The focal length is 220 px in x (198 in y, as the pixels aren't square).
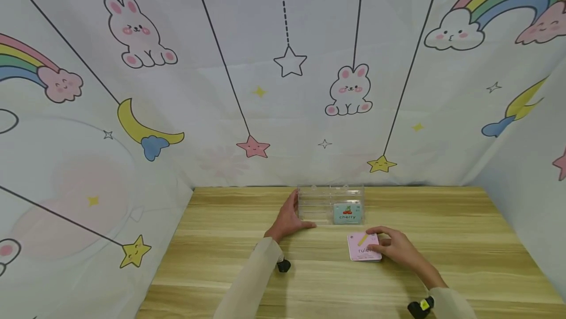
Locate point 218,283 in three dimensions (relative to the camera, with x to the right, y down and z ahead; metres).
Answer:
(-0.177, 0.360, 0.565)

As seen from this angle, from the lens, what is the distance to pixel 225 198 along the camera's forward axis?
30.31 inches

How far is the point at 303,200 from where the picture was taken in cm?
69.8

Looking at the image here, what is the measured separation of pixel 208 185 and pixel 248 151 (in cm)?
25.4

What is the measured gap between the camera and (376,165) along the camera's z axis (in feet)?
2.315

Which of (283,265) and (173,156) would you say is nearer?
(283,265)

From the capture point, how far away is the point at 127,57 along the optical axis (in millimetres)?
467

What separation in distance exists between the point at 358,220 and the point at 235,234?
0.375 metres

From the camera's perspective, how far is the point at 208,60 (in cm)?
46.8

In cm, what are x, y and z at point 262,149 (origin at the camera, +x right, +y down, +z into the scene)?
(-7.6, -3.4, 66.8)

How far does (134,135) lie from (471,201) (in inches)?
40.23

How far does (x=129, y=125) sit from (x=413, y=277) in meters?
0.852

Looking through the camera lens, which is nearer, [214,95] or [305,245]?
[214,95]

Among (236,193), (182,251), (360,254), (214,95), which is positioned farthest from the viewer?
(236,193)

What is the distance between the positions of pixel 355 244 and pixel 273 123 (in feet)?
1.450

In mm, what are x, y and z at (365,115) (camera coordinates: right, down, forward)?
(206, -128, 566)

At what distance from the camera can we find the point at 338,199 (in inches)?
27.37

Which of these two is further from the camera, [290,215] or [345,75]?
[290,215]

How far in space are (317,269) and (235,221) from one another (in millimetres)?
294

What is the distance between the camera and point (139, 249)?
0.565m

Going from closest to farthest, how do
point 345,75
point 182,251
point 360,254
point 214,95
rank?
point 345,75 → point 214,95 → point 360,254 → point 182,251

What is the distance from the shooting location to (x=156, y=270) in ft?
2.002

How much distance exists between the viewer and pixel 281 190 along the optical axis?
2.583 feet
